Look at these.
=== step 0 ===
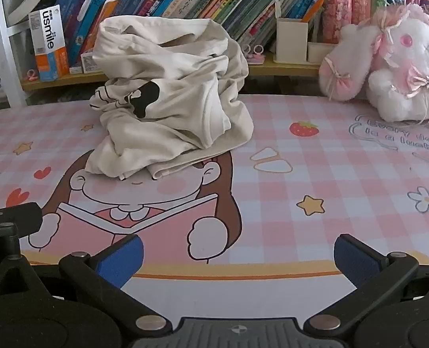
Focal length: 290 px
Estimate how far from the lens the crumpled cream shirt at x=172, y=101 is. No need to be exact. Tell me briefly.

12 in, roughly.

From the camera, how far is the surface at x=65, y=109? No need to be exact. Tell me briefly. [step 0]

Looks like 18 in.

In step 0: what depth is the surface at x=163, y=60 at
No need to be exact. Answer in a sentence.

Its depth is about 13 in.

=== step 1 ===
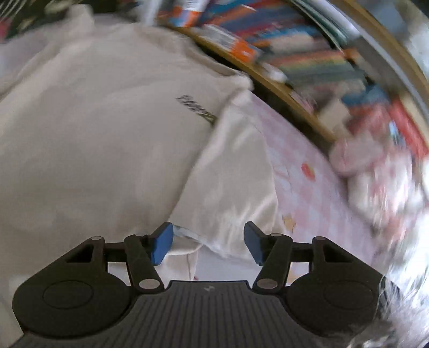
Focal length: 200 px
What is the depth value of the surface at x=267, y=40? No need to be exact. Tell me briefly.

16 in, roughly.

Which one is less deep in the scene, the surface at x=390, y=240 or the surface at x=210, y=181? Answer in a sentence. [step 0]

The surface at x=390, y=240 is nearer.

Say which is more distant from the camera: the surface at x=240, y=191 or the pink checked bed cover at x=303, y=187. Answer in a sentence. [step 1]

The pink checked bed cover at x=303, y=187 is farther.

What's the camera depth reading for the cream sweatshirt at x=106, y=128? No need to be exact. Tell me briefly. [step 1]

Looks like 9 in.

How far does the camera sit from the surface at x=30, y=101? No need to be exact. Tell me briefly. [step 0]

Estimated at 21 in.

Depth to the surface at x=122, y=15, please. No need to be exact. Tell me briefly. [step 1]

19 in, roughly.

